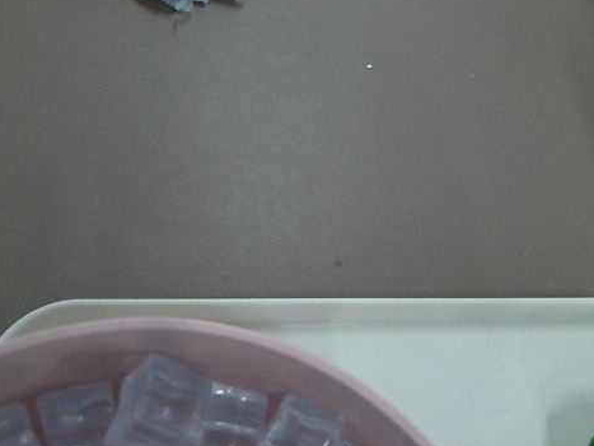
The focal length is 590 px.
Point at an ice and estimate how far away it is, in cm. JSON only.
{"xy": [155, 427], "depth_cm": 16.8}
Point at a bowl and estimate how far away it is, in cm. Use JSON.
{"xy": [26, 367], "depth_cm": 16.0}
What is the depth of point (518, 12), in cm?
37.1
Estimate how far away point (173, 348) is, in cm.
16.9
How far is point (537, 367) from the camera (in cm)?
27.9
